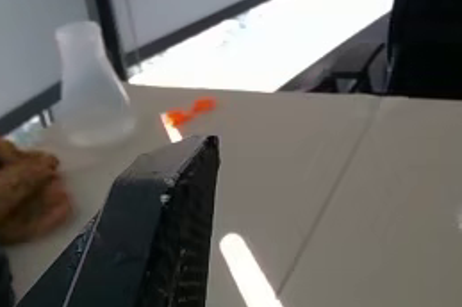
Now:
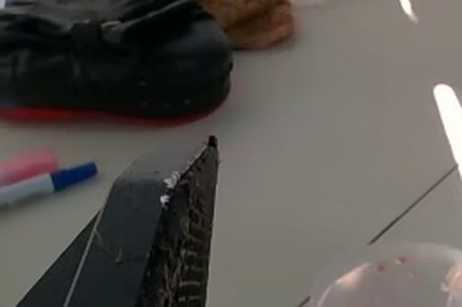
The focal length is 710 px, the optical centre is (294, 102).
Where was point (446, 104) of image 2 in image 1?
[236, 257]
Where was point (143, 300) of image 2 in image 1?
on the gripper
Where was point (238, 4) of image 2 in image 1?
[5, 194]
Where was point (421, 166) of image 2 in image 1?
out of view
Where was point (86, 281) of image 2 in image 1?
on the gripper
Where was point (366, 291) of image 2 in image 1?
out of view
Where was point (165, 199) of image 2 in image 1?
on the gripper
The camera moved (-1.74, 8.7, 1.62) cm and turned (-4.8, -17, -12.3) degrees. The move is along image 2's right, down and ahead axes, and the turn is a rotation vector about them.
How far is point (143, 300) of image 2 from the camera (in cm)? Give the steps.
In image 1: it moves with the camera, so can't triangulate
Depth: about 6.5 cm
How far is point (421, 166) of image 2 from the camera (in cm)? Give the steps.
In image 1: out of view, so can't triangulate
Depth: about 48.9 cm
